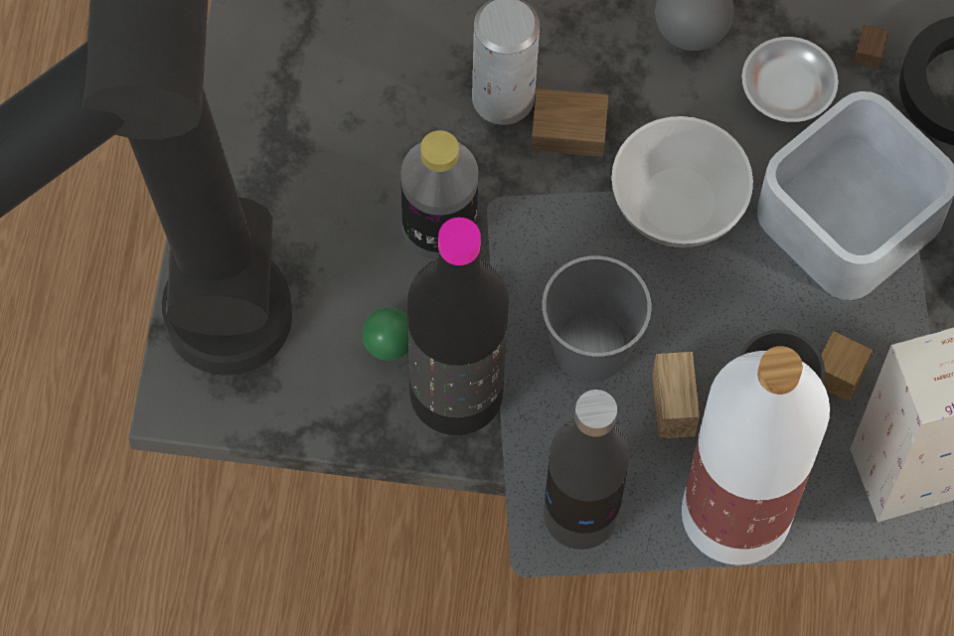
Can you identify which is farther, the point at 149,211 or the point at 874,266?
the point at 149,211

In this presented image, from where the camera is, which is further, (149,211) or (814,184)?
(149,211)

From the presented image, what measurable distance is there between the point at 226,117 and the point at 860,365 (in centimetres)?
57.2

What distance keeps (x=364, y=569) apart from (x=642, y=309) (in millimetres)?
1010

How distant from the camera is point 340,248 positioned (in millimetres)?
2307

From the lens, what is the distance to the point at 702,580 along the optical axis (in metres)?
3.145

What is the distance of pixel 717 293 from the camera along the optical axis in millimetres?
2295

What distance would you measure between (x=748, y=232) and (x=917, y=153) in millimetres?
153

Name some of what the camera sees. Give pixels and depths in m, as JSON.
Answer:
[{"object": "bowl", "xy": [682, 181], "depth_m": 2.331}]

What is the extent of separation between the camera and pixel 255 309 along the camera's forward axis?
7.069 feet

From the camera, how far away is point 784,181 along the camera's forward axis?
7.608ft

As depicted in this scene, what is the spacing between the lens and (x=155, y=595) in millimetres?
3129

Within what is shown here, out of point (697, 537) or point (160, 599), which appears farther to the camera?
point (160, 599)

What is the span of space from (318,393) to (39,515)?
39.13 inches

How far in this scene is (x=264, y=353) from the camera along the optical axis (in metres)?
2.243

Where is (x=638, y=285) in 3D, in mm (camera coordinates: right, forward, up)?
(128, 2209, 26)

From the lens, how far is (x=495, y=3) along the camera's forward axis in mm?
2247

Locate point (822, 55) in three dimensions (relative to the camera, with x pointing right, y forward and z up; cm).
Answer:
(29.4, 236.6, 22.4)
